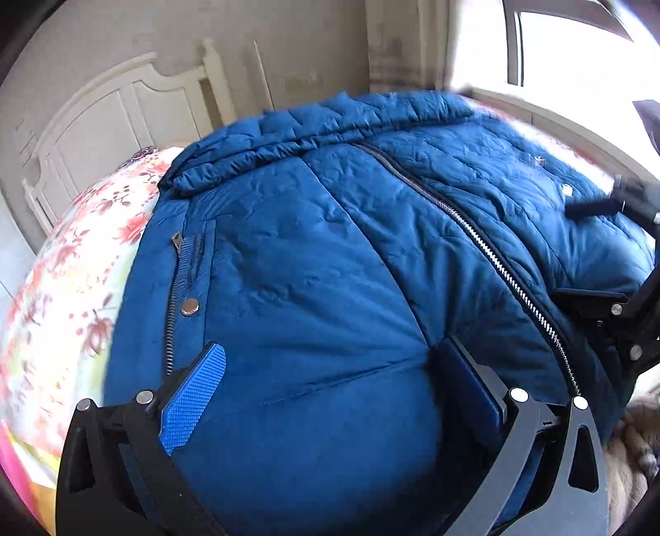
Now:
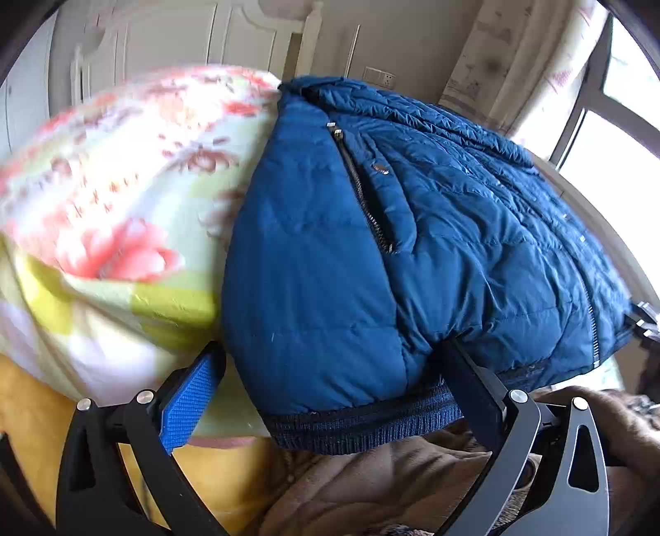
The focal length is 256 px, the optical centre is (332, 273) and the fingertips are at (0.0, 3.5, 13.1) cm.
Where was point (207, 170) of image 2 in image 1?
[96, 351]
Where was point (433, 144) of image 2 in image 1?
[294, 184]
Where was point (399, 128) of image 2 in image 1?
[256, 180]
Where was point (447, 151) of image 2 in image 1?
[316, 182]
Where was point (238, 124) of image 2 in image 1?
[121, 266]
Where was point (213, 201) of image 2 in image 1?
[99, 392]
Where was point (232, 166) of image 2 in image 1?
[107, 341]
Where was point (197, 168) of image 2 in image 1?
[92, 350]
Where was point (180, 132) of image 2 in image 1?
[84, 299]
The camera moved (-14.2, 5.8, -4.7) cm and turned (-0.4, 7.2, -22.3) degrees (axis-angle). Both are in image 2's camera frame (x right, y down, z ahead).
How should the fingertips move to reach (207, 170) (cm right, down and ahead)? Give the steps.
In image 1: (96, 351)
Lens distortion: too large to triangulate
Estimated depth ≈ 16.1 cm
Right of the camera ≈ -9.2 cm
Down from the camera ≈ -7.6 cm
From the fingertips = (right, down, depth) - fingertips = (-9.2, -7.6, 16.1) - (0.0, 3.5, 13.1) = (-9.2, -11.1, 3.0) cm
Would the fingertips close on that exact spot? no
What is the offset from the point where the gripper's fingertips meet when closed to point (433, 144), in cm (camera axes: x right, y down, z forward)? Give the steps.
In image 1: (294, 184)
Lens distortion: too large to triangulate
Estimated depth ≈ 23.9 cm
Right of the camera ≈ 11.2 cm
Down from the camera ≈ -14.1 cm
From the fingertips = (right, down, depth) - fingertips = (11.2, -14.1, 23.9) - (0.0, 3.5, 13.1) = (11.2, -17.6, 10.8) cm
Would the fingertips close on that exact spot? no
